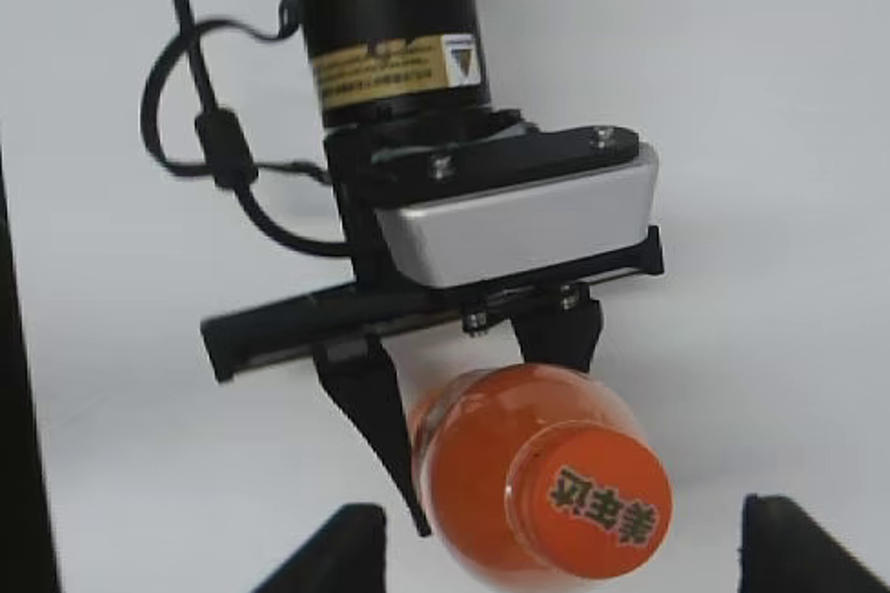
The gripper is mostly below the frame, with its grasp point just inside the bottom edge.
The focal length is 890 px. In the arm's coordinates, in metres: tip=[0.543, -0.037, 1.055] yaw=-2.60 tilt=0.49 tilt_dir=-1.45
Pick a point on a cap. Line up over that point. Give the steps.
Cap: at (592, 495)
Where the gripper would land: (498, 512)
Gap right in the picture ≈ 0.016 m
Gap up in the picture ≈ 0.004 m
Picture right, in the arm's axes = (cos(yaw), sin(yaw)) = (cos(-2.60), sin(-2.60)) = (-0.857, -0.516)
Picture up, in the arm's axes = (-sin(yaw), cos(yaw)) = (0.516, -0.857)
Move = gap right × picture right + gap up × picture up = 0.016 × (-0.857, -0.516) + 0.004 × (0.516, -0.857) = (-0.012, -0.012) m
Target = tip + move = (0.543, -0.037) + (-0.012, -0.012) = (0.531, -0.049) m
Length of the move = √((-0.012)² + (-0.012)²) = 0.017 m
Lined up before the move (within 0.02 m)? 0.017 < 0.02, so yes
